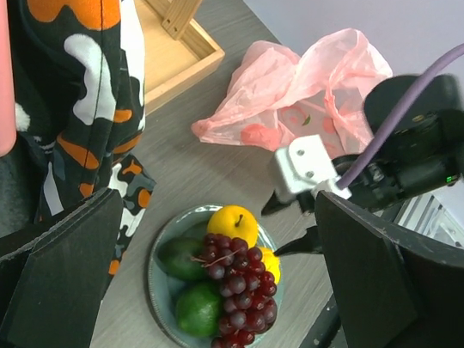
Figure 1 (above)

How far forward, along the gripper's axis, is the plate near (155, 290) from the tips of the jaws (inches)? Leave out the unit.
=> 2.8
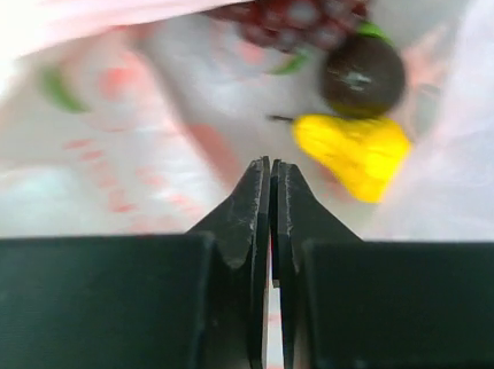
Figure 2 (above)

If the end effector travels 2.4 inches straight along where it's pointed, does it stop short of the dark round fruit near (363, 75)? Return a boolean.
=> true
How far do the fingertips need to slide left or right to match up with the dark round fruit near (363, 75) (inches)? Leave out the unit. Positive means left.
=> -2.3
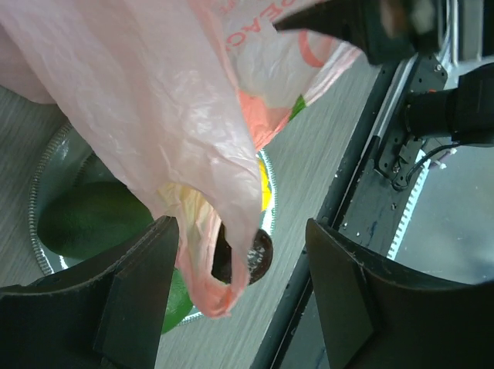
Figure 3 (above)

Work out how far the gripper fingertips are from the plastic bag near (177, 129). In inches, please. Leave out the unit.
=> 2.2
